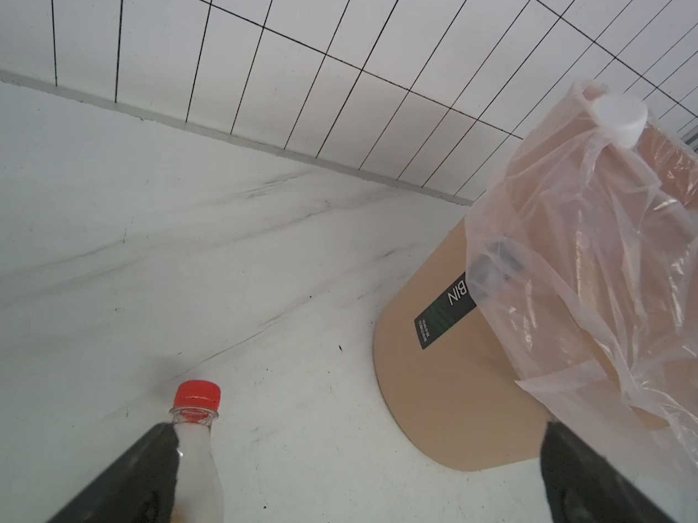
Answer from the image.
sideways and up-down end effector shift to the Wahaha bottle - left 83 mm, down 145 mm
viewer distance to the Wahaha bottle - 210 mm
